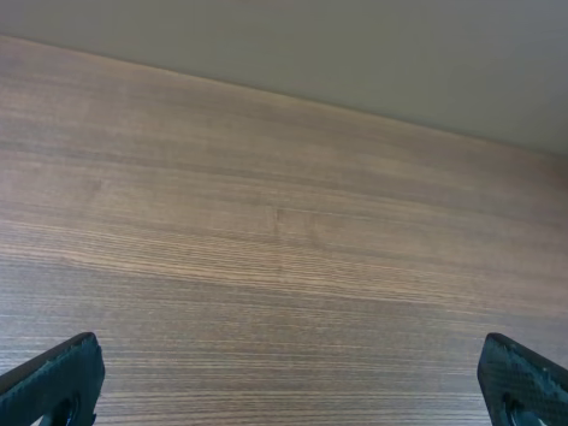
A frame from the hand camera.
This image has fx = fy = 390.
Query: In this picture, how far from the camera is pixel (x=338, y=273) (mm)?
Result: The camera is 341 millimetres from pixel (x=338, y=273).
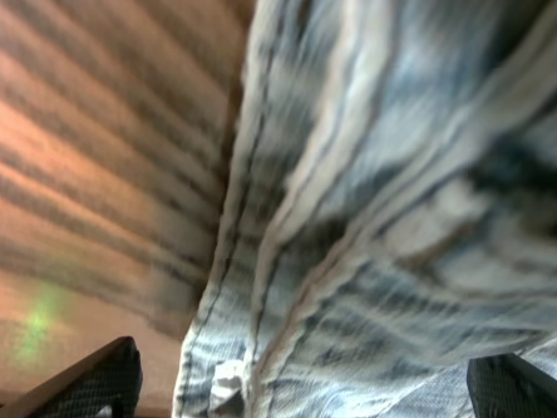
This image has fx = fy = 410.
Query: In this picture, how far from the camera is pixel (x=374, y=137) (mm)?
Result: The camera is 57 millimetres from pixel (x=374, y=137).
